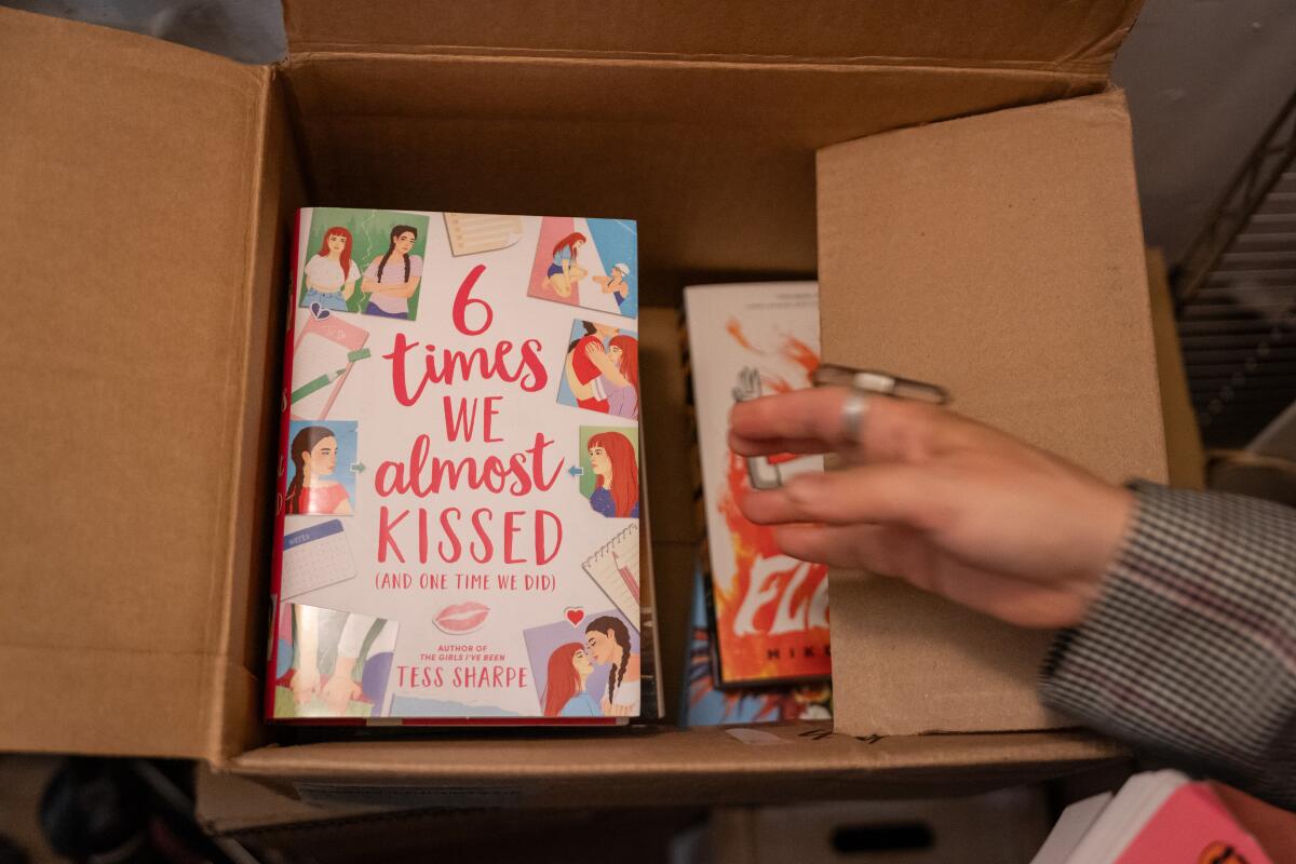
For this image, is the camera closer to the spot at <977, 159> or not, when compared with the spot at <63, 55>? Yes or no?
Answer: No
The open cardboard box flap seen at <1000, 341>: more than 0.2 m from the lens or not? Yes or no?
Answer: Yes
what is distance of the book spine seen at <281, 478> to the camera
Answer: Around 0.501 m
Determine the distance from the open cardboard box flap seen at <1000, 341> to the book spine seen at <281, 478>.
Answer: Around 0.309 m
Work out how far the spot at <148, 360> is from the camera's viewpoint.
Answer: Around 0.445 m
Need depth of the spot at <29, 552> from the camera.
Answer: Around 0.417 m
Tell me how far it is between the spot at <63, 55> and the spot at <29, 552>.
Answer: Around 0.186 m
